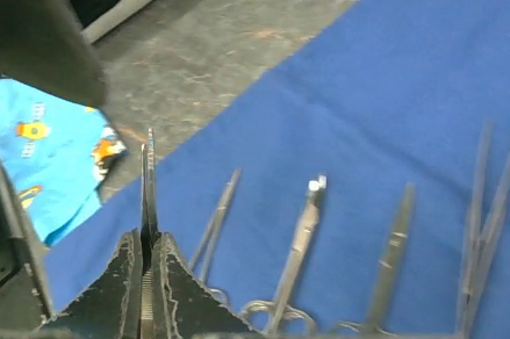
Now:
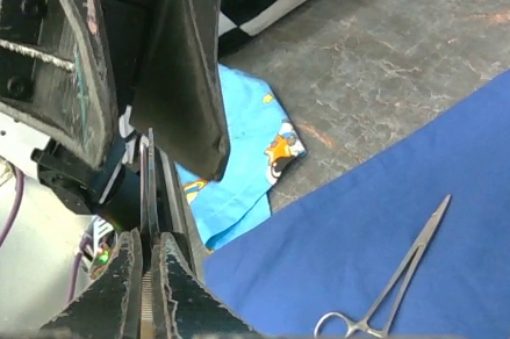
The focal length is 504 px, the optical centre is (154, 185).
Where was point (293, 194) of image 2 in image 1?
[118, 186]
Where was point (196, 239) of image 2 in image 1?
[35, 240]
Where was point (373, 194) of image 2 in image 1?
[183, 175]
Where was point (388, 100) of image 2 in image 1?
[188, 101]
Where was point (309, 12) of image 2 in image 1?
[120, 35]
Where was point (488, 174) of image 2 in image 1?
[263, 148]
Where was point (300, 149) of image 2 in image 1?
[121, 147]
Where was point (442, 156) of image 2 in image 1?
[230, 139]
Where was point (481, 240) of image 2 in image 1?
[263, 197]
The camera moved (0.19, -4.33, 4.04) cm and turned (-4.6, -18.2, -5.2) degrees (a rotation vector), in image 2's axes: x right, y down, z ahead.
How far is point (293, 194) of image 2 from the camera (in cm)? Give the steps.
Same point in image 1: (118, 186)
Lens distortion: small
Corrected for the turn = (118, 186) rotated by (4.6, 18.2, 5.2) degrees = (283, 149)
Shift in y = 149 − 194 = -45 px
Pixels from centre = 149 − 185 = -36 px
Depth = (focal length × move down − pixels from centre × move ahead) / shift = (504 × (-4.33) − (-36) × 4.04) / (-45) = (-2182.32 − (-145.44)) / (-45) = -2036.88 / (-45) = 45.3 cm
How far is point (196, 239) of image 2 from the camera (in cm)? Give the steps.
Same point in image 1: (35, 240)
Lens distortion: small
Corrected for the turn = (35, 240) rotated by (4.6, 18.2, 5.2) degrees = (195, 195)
Shift in y = 195 − 239 = -44 px
Pixels from centre = 195 − 185 = 10 px
Depth = (focal length × move down − pixels from centre × move ahead) / shift = (504 × (-4.33) − 10 × 4.04) / (-44) = (-2182.32 − 40.4) / (-44) = -2222.72 / (-44) = 50.5 cm
